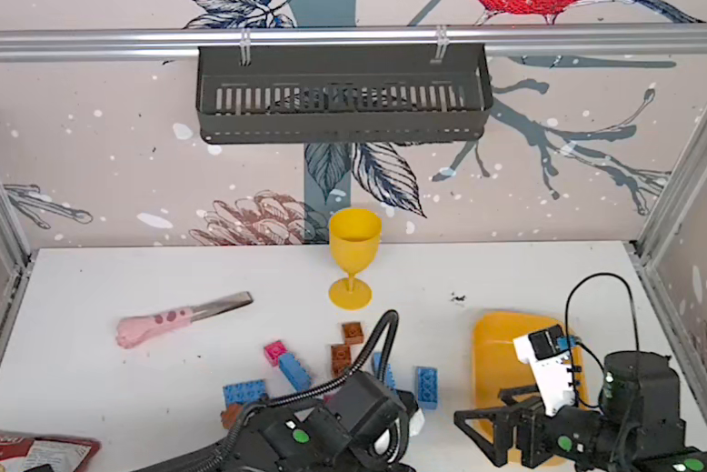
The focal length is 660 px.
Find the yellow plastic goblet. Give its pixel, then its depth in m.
(352, 293), 1.181 m
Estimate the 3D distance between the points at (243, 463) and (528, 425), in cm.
32.7
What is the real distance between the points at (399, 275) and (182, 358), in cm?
41.9
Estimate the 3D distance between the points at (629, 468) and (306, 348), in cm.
56.7
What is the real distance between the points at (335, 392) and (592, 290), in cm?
73.3
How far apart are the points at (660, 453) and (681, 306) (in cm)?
67.8
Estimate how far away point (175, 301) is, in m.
1.17
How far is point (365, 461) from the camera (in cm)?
68.5
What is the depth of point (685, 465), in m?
0.59
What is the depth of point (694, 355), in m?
1.15
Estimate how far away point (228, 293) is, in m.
1.19
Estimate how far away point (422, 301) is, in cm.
117.7
